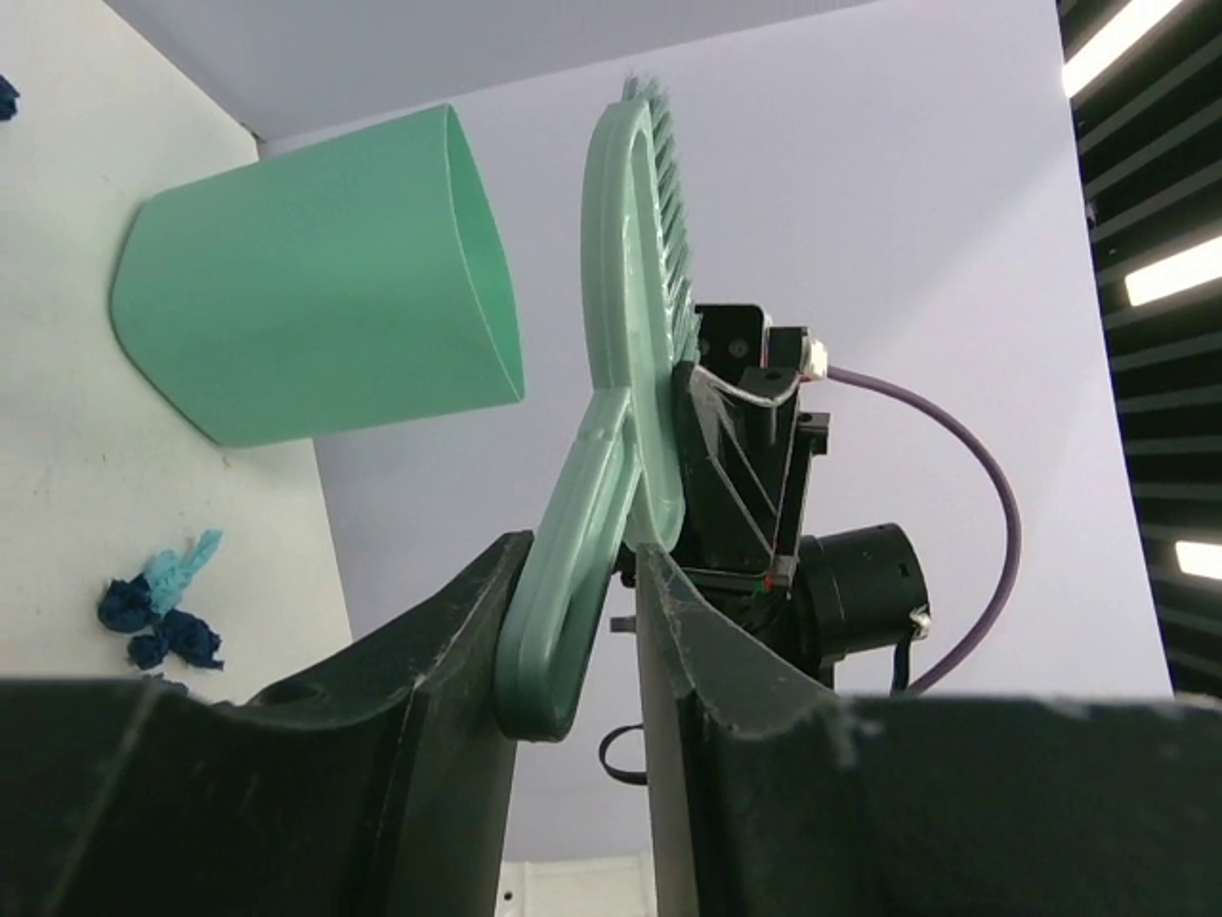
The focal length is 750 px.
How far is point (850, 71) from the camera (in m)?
0.83
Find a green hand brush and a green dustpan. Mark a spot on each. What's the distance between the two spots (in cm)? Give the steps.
Green hand brush: pixel (617, 491), depth ~ 15.4 cm
Green dustpan: pixel (316, 291), depth ~ 51.3 cm
Offset in the image plane ~ 23.7 cm
Depth offset = 51.3 - 15.4 = 35.9 cm
Straight-line distance = sqrt(offset in the image plane**2 + depth offset**2) = sqrt(23.7**2 + 35.9**2) = 43.0 cm
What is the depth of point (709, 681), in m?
0.08
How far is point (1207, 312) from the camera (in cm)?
217.8
